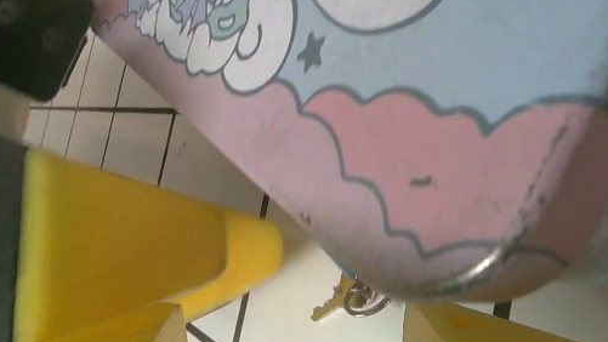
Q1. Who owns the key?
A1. I can't tell from the photo who owns it.

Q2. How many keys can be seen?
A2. There is one key in view.

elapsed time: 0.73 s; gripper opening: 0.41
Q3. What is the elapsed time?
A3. The elapsed time is 0.73 s.

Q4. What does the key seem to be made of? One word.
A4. Metal

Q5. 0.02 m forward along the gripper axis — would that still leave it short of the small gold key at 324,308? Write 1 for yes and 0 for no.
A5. 1

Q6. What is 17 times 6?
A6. 17 times 6 is 102.

